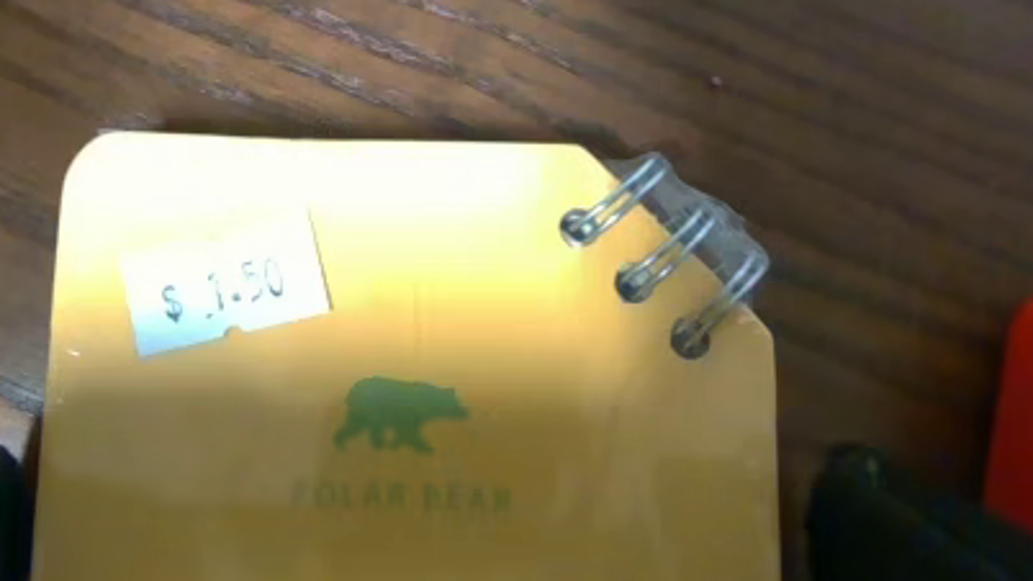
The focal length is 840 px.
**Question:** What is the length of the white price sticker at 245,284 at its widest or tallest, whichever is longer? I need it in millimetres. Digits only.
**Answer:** 22

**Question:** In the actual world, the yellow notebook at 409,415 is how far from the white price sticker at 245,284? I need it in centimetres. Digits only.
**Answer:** 2.3

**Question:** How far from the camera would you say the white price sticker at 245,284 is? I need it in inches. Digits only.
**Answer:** 3.7

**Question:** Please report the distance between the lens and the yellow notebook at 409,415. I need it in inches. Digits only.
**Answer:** 3.6

